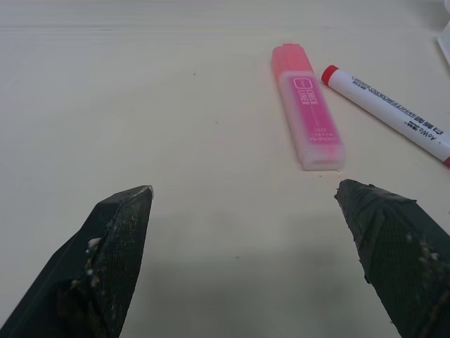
* **range to the marker:** 6.7 inches
* **the highlighter aperture needed:** 1.0 inches
* **3D dist the marker to the highlighter:** 2.2 inches
